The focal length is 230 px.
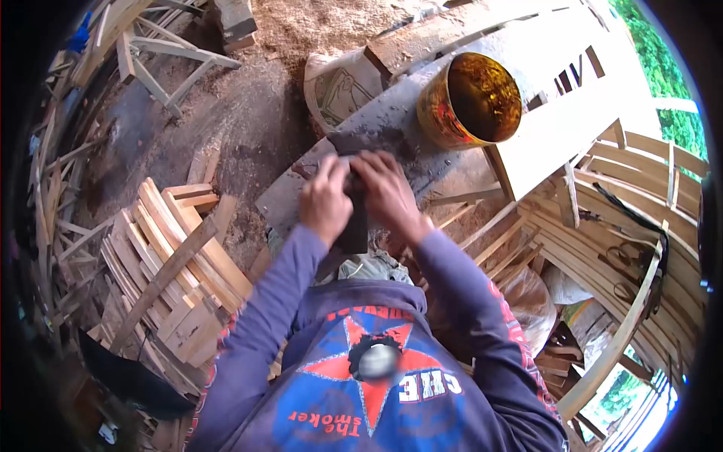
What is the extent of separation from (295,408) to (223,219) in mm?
1280

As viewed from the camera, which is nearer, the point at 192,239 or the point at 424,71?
the point at 424,71

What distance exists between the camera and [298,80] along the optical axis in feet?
3.508

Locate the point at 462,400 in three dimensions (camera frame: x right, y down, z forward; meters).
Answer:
(0.108, 0.185, 0.185)

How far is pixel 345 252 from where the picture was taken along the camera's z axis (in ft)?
1.494

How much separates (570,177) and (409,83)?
0.754 m

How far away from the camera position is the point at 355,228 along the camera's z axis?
44.0cm

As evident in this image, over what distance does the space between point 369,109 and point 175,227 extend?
0.861m

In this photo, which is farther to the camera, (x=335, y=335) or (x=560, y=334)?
(x=560, y=334)

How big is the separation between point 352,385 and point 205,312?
656 millimetres

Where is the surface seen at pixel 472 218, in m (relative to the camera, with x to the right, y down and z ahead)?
(0.736, -0.085, 1.439)

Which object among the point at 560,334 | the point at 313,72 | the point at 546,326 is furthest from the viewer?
the point at 560,334

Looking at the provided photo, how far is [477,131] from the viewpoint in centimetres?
41.4

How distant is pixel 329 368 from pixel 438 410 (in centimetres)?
14.6

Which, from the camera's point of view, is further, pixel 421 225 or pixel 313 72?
pixel 313 72

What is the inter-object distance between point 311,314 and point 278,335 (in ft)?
0.429

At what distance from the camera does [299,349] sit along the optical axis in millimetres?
364

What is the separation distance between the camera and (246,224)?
1.249m

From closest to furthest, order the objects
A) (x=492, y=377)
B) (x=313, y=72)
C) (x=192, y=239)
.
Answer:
(x=492, y=377)
(x=192, y=239)
(x=313, y=72)

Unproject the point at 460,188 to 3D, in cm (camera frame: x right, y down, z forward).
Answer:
(61.3, -26.8, 136.9)

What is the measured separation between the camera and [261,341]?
0.948 ft

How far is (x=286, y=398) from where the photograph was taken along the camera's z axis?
0.662 feet

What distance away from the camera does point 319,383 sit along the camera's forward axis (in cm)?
23.5
